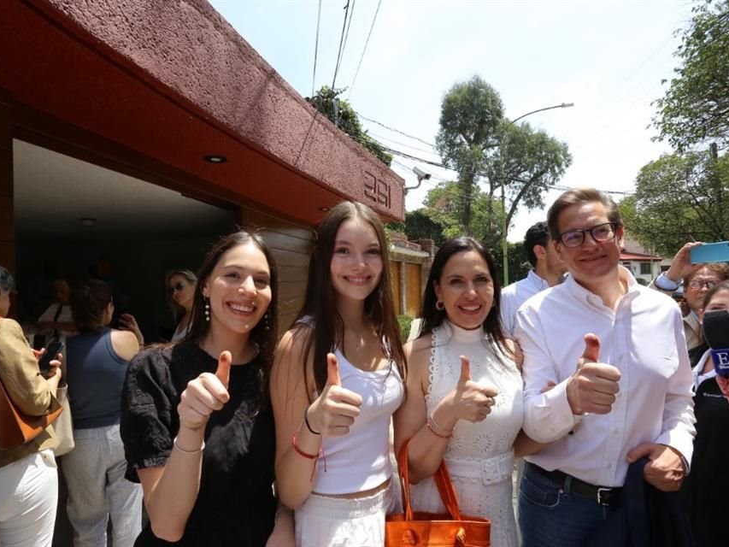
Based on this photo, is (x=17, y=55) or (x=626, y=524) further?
(x=17, y=55)

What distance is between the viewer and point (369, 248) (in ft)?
6.37

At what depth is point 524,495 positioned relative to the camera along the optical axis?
83.3 inches

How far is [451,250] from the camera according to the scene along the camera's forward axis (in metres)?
2.17

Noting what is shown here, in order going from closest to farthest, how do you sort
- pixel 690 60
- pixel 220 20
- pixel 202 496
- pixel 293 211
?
pixel 202 496, pixel 220 20, pixel 293 211, pixel 690 60

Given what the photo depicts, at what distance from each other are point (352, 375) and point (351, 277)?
371 mm

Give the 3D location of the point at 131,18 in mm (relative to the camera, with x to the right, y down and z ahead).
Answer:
(-1086, -1187, 2296)

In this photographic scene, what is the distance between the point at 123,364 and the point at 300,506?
224 cm

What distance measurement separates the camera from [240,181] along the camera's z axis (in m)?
4.68

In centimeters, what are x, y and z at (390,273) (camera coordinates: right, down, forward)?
(11, 0, 222)

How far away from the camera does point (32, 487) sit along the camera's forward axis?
7.91 ft

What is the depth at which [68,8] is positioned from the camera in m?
1.91

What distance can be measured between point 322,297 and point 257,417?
50 centimetres

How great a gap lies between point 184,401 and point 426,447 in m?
0.87

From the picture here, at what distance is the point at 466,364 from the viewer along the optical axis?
1.73m

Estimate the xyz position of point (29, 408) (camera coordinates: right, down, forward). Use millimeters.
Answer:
(-1570, 631, 2310)

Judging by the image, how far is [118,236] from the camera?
8754 millimetres

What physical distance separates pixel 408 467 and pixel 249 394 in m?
0.65

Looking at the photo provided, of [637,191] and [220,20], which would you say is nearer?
[220,20]

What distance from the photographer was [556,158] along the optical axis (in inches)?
1418

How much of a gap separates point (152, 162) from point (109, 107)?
3.78 feet

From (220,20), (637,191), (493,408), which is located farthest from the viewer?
(637,191)

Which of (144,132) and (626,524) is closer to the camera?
(626,524)
